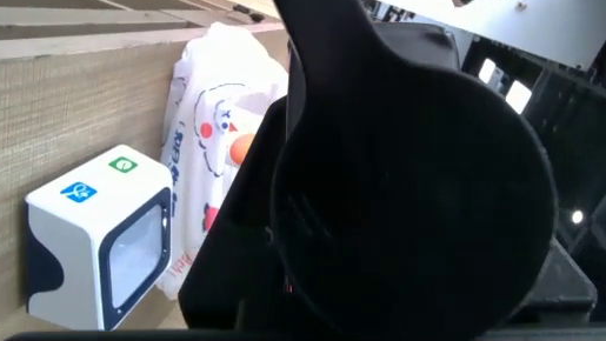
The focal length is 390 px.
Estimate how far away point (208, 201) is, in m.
0.363
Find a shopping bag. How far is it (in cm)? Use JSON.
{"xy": [224, 94], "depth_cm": 36.0}
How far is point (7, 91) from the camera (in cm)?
21.2
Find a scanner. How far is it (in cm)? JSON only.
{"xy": [101, 247], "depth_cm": 25.6}
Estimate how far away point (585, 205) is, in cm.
343.5
